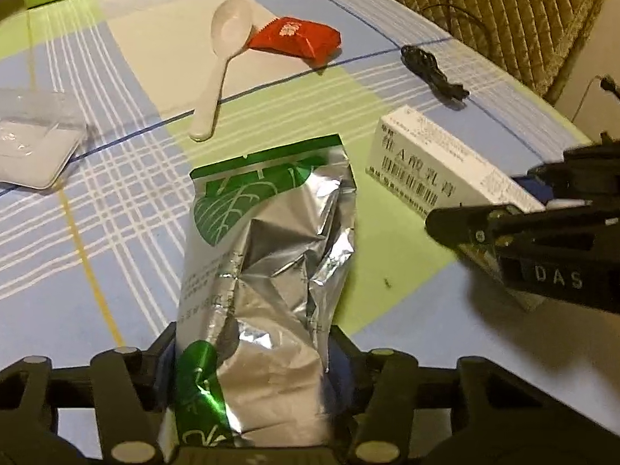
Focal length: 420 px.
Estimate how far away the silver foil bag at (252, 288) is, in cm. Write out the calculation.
Real size ≈ 5.2 cm
Edges: (182, 282), (339, 297)
Size in pixels = √((339 − 182)² + (297 − 282)²) = 158 px
Distance = focal length × real size / size in pixels = 420 × 5.2 / 158 = 13.8 cm
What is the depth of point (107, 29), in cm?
32.7
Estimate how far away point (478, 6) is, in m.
0.638
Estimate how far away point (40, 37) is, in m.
0.323
